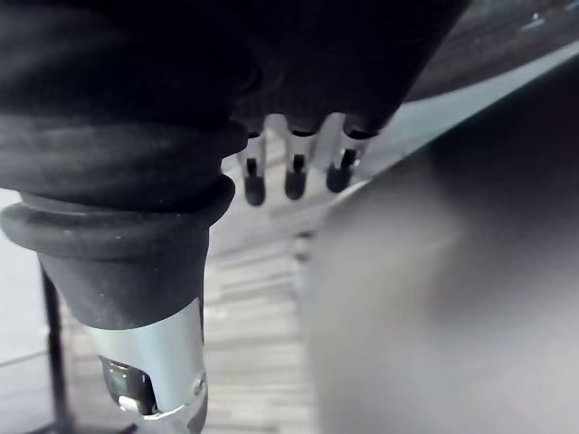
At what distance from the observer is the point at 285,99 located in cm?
7.4

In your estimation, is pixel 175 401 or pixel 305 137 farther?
pixel 305 137

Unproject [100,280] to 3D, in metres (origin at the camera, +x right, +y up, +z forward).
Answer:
(-0.041, -0.012, 0.061)

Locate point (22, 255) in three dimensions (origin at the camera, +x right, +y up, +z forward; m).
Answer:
(-0.944, -0.101, 0.981)

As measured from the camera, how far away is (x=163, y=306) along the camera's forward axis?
0.234 ft

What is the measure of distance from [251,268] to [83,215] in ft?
2.28

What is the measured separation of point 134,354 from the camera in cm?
7.6

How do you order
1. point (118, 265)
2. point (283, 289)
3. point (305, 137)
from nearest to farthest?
point (118, 265) < point (305, 137) < point (283, 289)

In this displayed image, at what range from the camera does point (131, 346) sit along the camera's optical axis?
2.92 inches

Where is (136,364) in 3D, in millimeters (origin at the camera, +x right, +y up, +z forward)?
(-42, -39, 78)

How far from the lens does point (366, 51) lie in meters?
0.06

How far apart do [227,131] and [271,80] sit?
0.02 meters

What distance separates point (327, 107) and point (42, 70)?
0.212 ft

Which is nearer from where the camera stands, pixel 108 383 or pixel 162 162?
pixel 162 162

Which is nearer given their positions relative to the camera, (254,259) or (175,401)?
(175,401)

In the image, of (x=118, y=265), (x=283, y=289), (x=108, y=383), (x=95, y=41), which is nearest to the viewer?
(x=95, y=41)

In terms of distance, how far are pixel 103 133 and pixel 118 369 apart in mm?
70

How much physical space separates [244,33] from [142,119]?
2.2 centimetres

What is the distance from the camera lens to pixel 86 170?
0.147ft

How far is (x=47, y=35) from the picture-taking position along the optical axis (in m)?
0.03

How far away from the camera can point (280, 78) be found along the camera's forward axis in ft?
0.21

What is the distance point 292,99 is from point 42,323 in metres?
1.32

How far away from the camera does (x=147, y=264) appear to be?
62 millimetres
